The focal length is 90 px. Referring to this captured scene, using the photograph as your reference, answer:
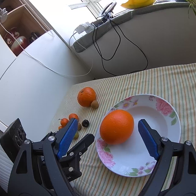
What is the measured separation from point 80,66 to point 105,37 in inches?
11.96

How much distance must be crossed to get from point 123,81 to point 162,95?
149 millimetres

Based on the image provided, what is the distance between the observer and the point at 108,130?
16.0 cm

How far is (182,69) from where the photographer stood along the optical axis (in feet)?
0.572

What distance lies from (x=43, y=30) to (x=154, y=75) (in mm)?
673

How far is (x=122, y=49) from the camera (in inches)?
16.55

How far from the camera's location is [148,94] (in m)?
0.184

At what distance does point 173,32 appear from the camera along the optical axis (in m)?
0.219

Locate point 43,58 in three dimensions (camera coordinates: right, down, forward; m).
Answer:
(-0.325, -0.224, 0.440)

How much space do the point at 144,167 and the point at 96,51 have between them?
22.01 inches

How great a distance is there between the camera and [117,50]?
437 millimetres

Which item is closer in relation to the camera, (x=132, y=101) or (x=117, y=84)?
(x=132, y=101)

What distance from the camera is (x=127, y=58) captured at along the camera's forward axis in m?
0.459

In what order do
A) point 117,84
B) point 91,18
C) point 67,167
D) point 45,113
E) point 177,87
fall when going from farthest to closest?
point 91,18, point 45,113, point 117,84, point 177,87, point 67,167

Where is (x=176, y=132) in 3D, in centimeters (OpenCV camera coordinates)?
(12.8, 5.9, 10.5)

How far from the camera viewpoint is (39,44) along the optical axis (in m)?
0.406

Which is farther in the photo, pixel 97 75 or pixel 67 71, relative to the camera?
pixel 97 75
